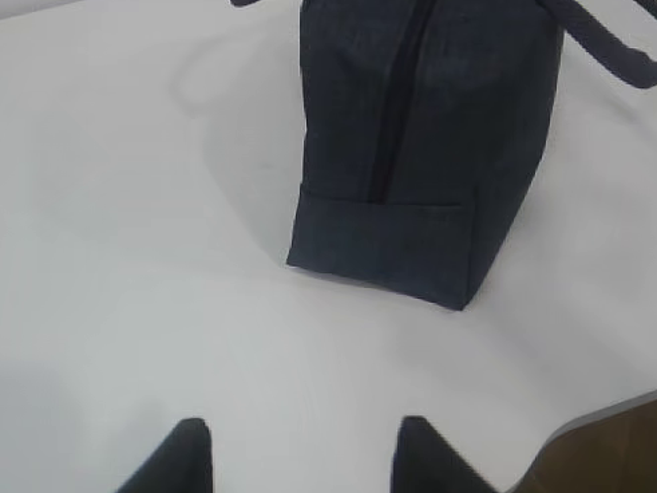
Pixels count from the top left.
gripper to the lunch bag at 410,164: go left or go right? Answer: Right
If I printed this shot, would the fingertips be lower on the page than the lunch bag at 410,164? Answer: Yes
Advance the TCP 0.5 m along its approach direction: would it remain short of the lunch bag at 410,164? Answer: No
